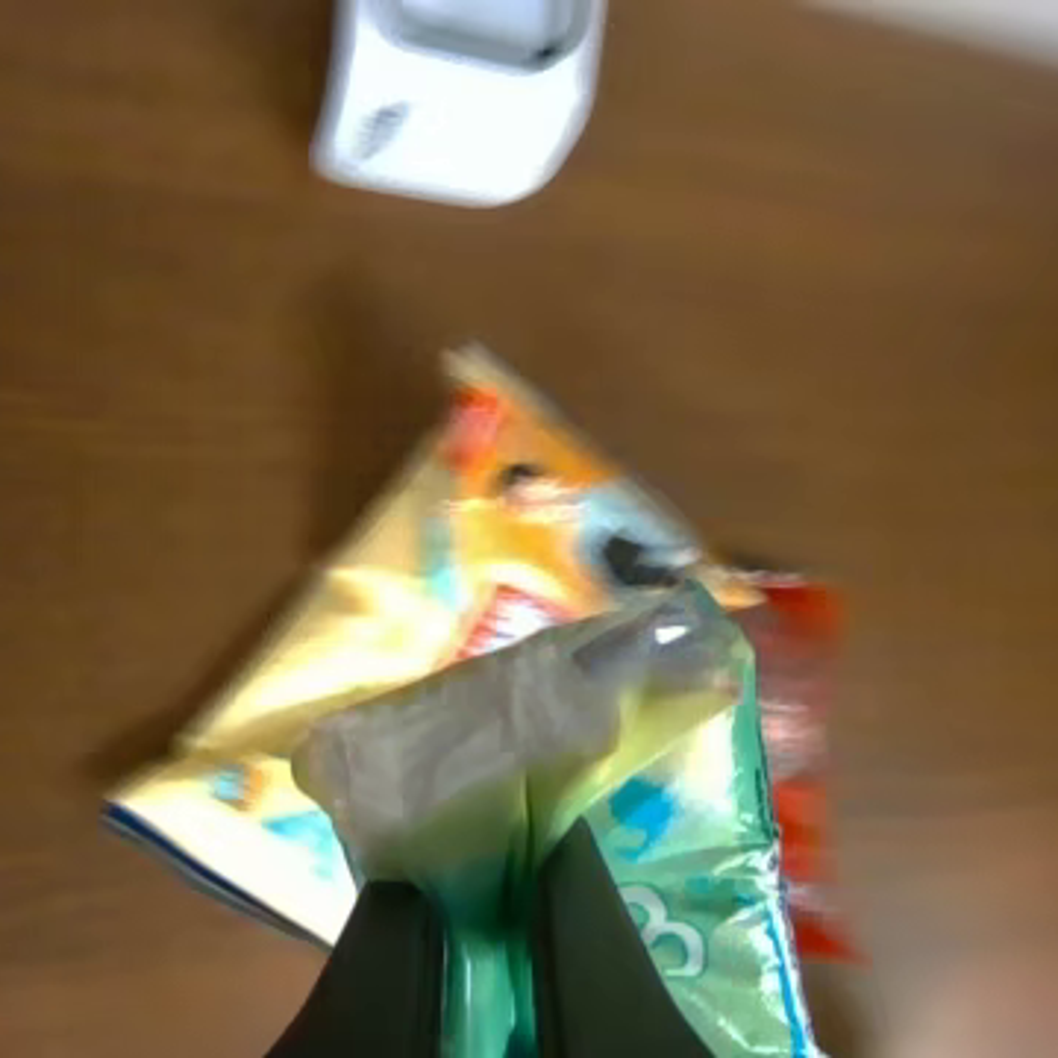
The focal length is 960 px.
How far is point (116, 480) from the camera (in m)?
0.352
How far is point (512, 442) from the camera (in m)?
0.371
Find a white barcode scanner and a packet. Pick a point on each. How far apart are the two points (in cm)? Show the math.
White barcode scanner: at (459, 77), depth ≈ 35.4 cm
Packet: at (512, 539), depth ≈ 35.5 cm
Offset in the image plane ≈ 17.3 cm
Depth offset = 35.5 − 35.4 = 0.1 cm
Straight-line distance = √(offset in the image plane² + depth offset²) = √(17.3² + 0.1²) = 17.3 cm
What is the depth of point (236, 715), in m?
0.340
